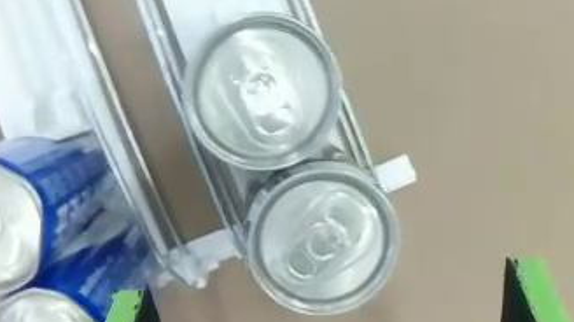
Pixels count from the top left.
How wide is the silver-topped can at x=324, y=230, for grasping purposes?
54 millimetres
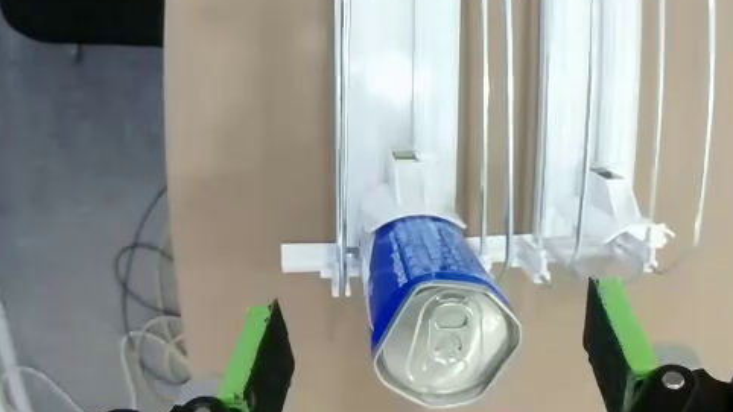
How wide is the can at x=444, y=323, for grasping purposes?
49 millimetres
